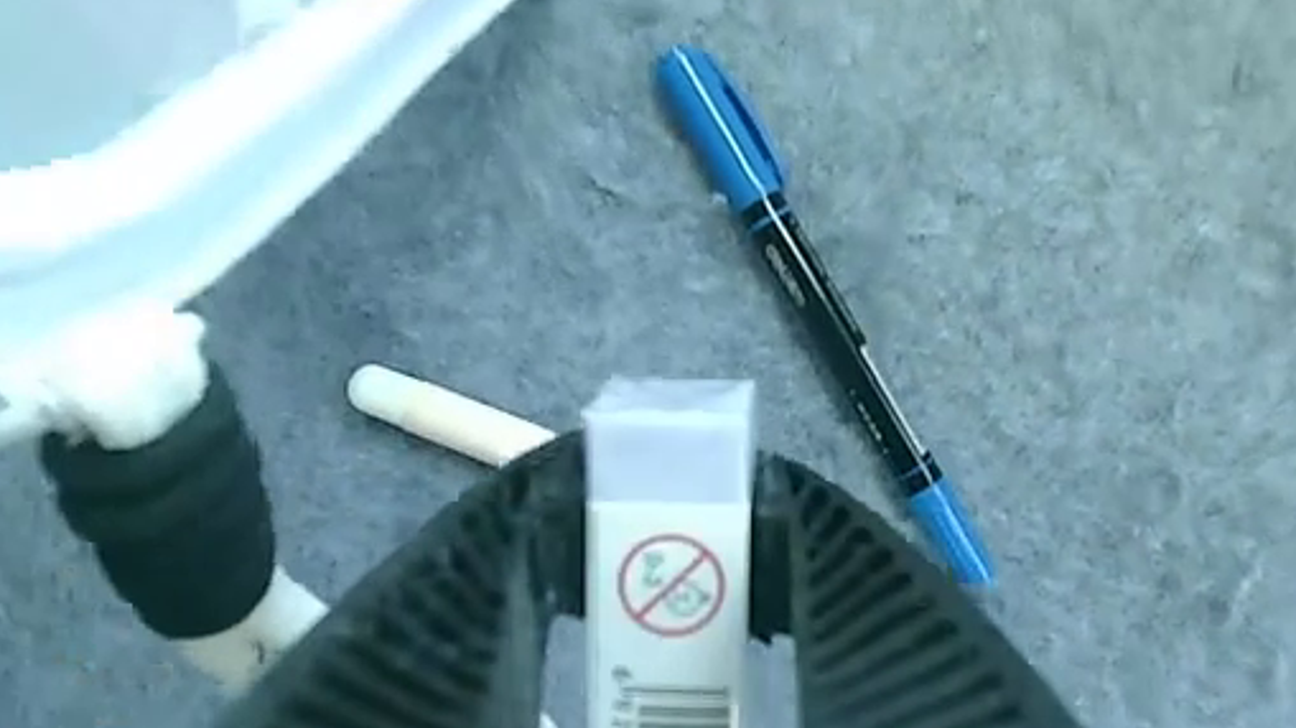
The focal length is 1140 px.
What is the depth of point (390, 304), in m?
0.273
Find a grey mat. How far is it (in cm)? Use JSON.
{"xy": [1162, 29], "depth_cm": 26.9}
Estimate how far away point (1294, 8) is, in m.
0.268
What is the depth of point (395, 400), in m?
0.262
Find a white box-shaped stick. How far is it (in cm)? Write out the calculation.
Location: (670, 602)
Edges: (584, 623), (747, 623)
Span in the image = 747 - 584 = 163 px
Physical span ≈ 1.7 cm
Distance = focal length * physical span / span in the image = 1140 * 1.7 / 163 = 11.9 cm
